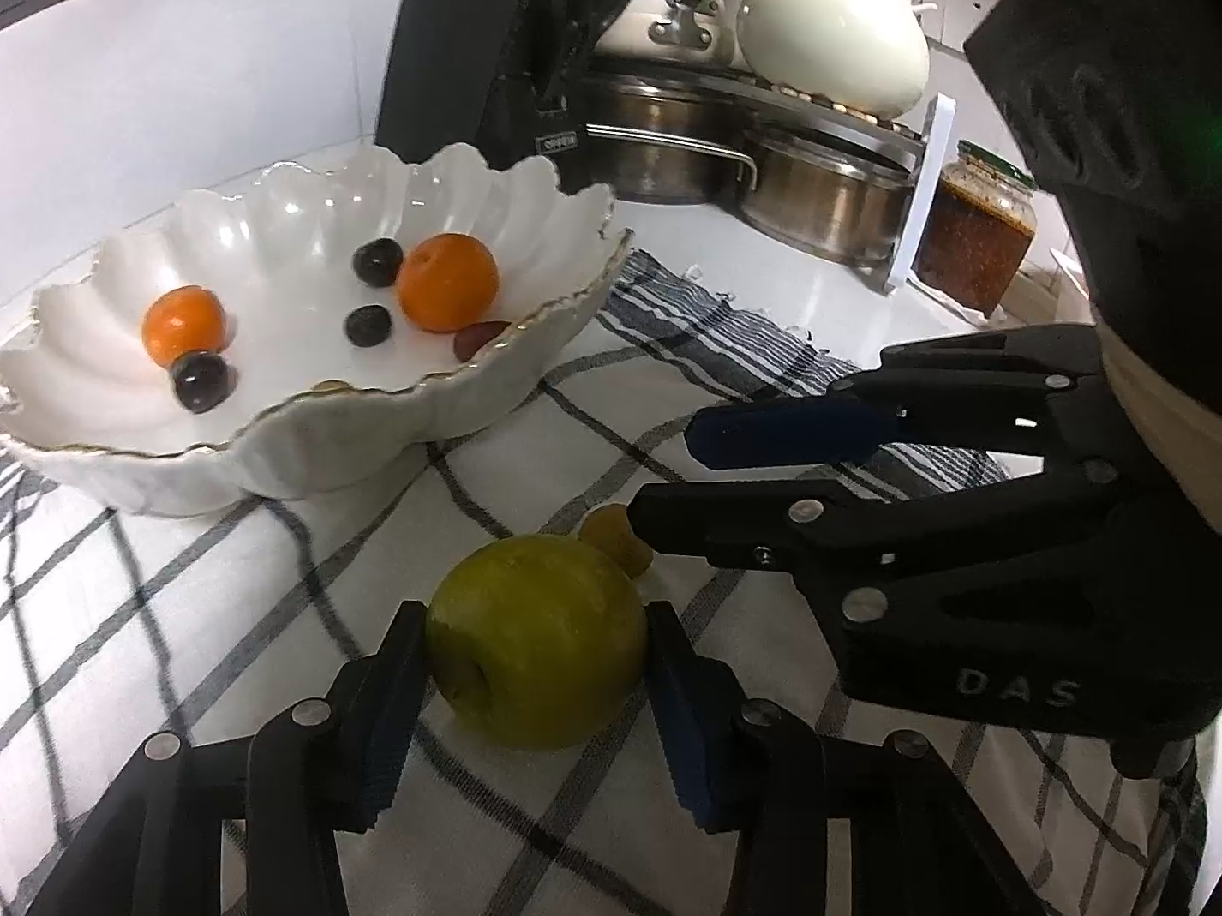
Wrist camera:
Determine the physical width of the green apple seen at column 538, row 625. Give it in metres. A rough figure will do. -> 0.05 m.
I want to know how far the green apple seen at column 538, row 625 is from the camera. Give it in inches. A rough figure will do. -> 4 in.
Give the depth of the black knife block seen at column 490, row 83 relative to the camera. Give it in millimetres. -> 242 mm.
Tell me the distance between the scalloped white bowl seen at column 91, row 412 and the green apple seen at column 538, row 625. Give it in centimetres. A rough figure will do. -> 22 cm.
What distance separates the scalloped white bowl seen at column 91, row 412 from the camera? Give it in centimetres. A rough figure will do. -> 17 cm.
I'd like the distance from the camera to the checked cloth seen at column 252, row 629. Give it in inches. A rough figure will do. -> 5 in.
